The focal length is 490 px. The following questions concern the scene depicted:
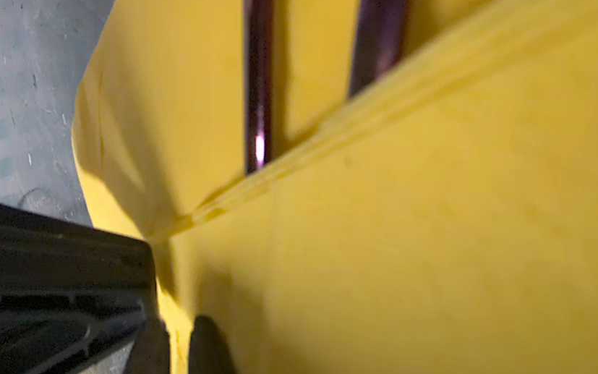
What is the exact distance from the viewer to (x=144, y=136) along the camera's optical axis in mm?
110

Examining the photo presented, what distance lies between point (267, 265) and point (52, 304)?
0.159 ft

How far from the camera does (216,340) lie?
0.297 ft

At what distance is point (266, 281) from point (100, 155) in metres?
0.081

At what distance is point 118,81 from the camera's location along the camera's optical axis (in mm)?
113

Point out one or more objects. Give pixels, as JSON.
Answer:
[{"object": "napkin", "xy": [549, 261]}]

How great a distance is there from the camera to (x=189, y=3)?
8.0 cm

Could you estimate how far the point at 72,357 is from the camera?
0.355 ft

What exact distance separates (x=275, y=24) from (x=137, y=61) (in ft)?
0.168

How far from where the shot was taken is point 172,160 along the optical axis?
102 mm

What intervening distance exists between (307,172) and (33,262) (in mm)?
60

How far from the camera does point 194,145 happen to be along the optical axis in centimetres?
9.2

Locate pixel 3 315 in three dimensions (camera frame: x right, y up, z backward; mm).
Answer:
(-57, -24, -90)

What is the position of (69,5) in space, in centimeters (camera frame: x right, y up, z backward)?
(-7.2, 5.3, -13.5)

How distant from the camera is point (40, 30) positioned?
171 mm
